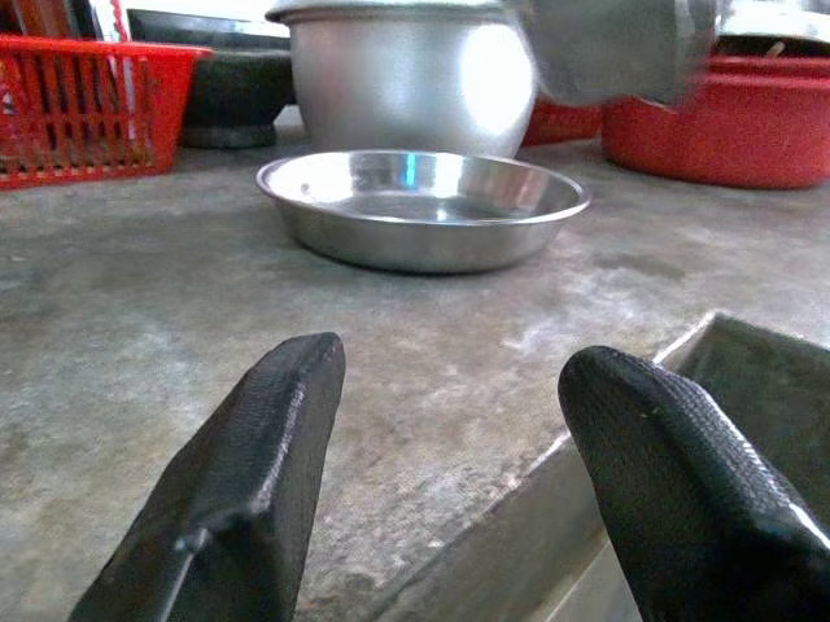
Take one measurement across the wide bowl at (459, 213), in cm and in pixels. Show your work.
Physical size ≈ 12.6 cm
Edge pixels: (277, 203), (563, 220)
Apparent size = √((563 - 277)² + (220 - 203)²) = 287 px
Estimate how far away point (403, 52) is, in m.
0.317
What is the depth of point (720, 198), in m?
0.427
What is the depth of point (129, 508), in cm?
10.8
